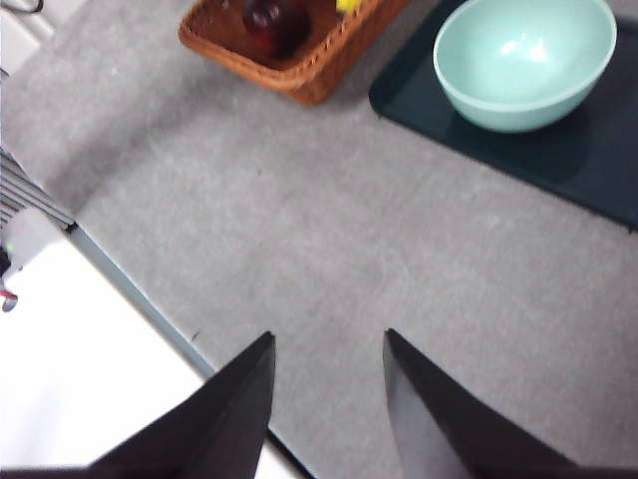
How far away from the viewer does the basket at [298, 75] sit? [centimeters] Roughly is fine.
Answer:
38 cm
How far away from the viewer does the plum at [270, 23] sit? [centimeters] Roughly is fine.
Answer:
43 cm
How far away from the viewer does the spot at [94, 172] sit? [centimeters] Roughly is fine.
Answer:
51 cm
